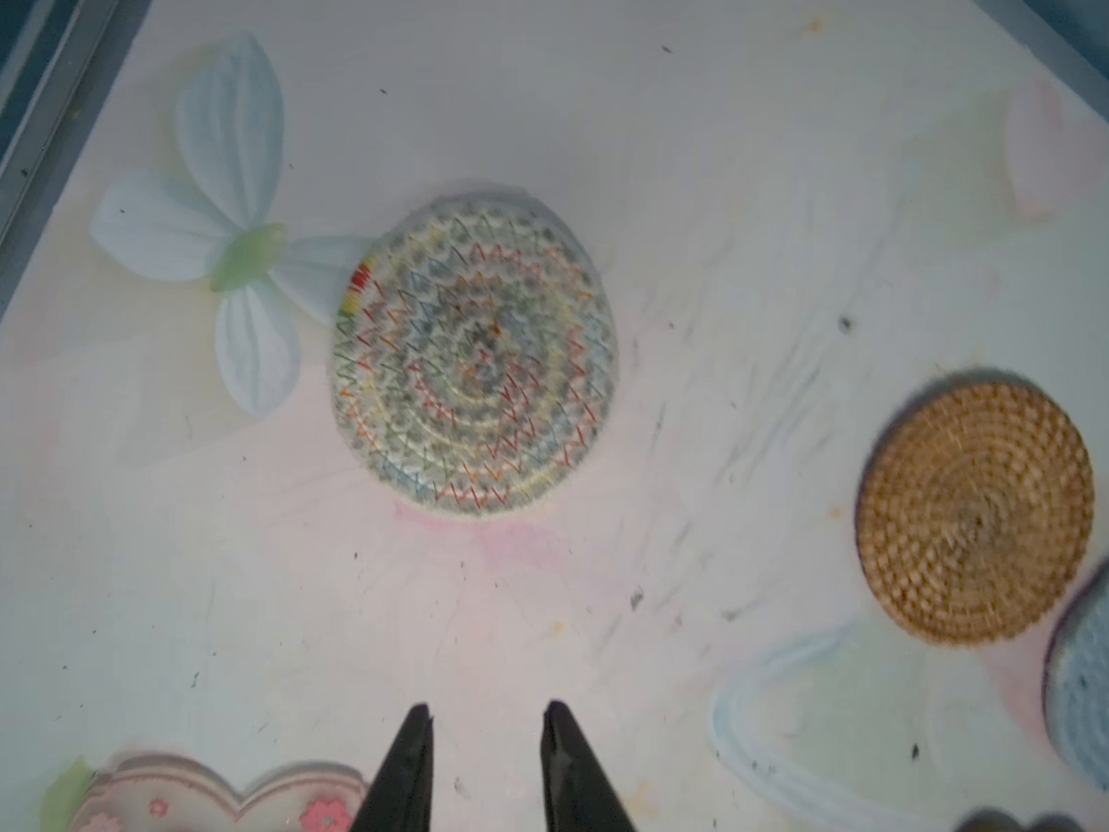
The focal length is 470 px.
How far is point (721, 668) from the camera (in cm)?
20.0
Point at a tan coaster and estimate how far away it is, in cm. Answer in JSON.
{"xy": [976, 495], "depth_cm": 20.2}
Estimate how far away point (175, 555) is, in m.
0.170
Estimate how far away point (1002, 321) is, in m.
0.201
